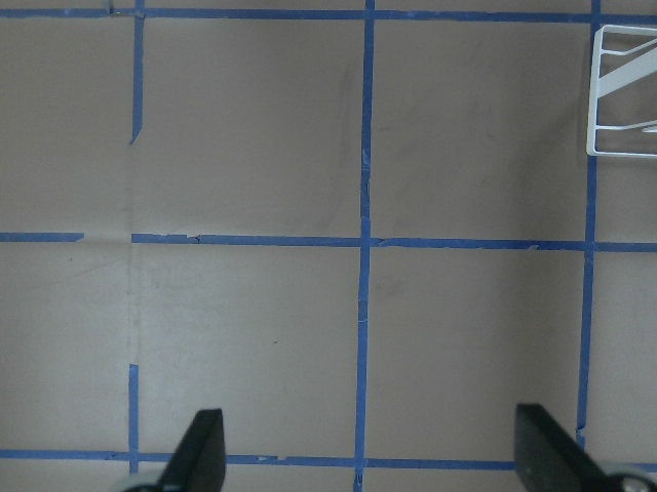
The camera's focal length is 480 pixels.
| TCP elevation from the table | 350 millimeters |
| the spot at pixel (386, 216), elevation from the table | 0 millimeters |
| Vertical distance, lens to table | 508 millimeters |
